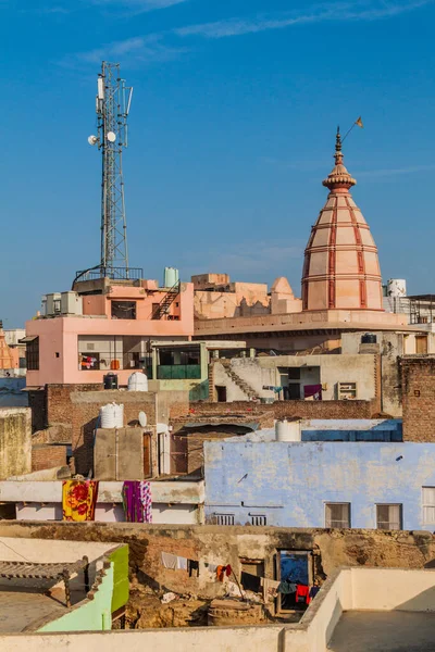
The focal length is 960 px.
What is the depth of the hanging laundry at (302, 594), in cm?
1851.6
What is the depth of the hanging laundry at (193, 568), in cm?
1895.3
